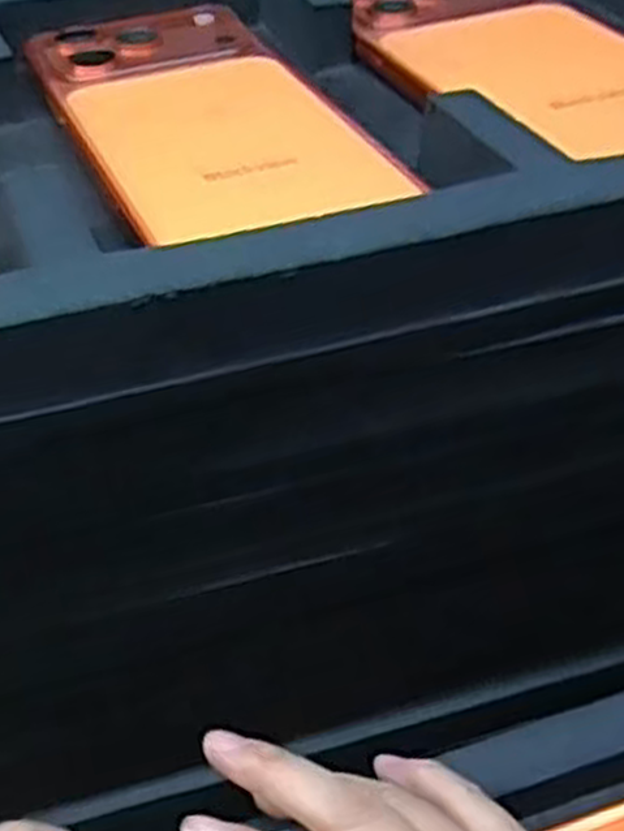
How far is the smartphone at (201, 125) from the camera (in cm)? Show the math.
Edge pixels: (24, 47), (425, 192)
Physical span across the line of sight ≈ 12.6 cm
Span in the image = √((425 − 24)² + (192 − 47)²) = 426 px
Focal length ≈ 1000 px
Distance from the camera = focal length × physical span / span in the image = 1000 × 12.6 / 426 = 29.6 cm
